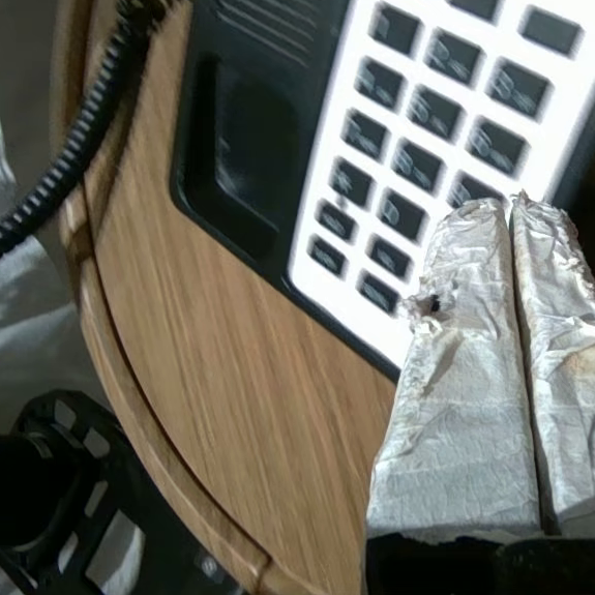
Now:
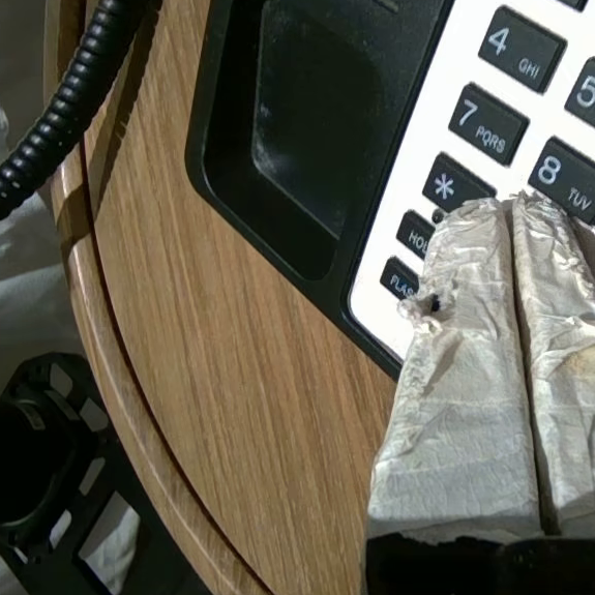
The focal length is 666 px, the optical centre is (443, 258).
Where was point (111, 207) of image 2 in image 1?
[109, 235]
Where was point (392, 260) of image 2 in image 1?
[314, 237]
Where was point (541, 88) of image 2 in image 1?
[391, 106]
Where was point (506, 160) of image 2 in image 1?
[377, 158]
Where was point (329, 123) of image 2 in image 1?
[268, 147]
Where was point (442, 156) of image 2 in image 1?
[339, 158]
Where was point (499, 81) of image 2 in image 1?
[367, 105]
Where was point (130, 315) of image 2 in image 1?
[128, 323]
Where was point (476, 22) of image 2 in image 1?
[351, 67]
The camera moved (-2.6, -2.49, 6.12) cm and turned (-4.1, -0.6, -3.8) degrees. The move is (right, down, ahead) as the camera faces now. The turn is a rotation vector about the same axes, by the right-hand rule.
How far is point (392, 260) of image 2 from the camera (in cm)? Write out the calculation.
In image 1: (314, 237)
Lens distortion: small
Corrected for the turn = (314, 237) rotated by (4.1, 0.6, 3.8) degrees = (324, 181)
Disparity in y = 181 - 260 = -79 px
Pixels from centre = 181 - 258 = -77 px
Depth = (focal length * move down - pixels from centre * move ahead) / disparity = (666 * (-2.49) - (-77) * 6.12) / (-79) = (-1658.34 - (-471.24)) / (-79) = -1187.1 / (-79) = 15.0 cm
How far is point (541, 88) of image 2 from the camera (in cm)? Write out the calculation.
In image 1: (391, 106)
Lens distortion: small
Corrected for the turn = (391, 106) rotated by (4.1, 0.6, 3.8) degrees = (409, 52)
Disparity in x = 409 - 541 = -132 px
Pixels from centre = 409 - 443 = -34 px
Depth = (focal length * move right - pixels from centre * move ahead) / disparity = (666 * (-2.6) - (-34) * 6.12) / (-132) = (-1731.6 - (-208.08)) / (-132) = -1523.52 / (-132) = 11.5 cm
